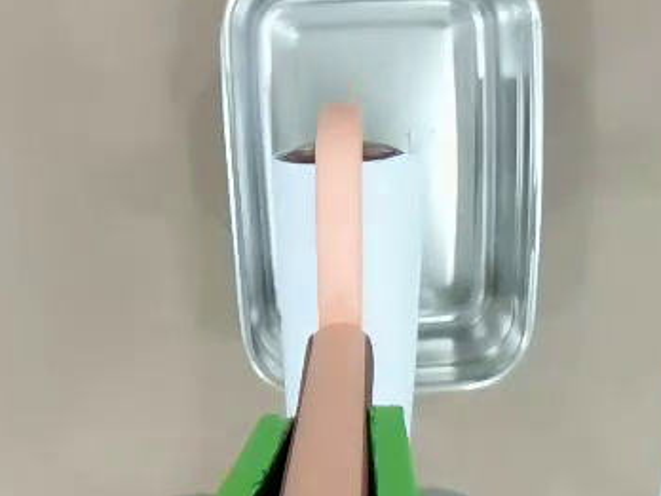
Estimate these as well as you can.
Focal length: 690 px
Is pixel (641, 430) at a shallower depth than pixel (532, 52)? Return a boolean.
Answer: false
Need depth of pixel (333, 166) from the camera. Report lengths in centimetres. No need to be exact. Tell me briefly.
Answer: The distance between the lens and pixel (333, 166) is 17 centimeters.
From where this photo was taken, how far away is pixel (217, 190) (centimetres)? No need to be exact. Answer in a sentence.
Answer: From the look of it, pixel (217, 190) is 33 centimeters from the camera.
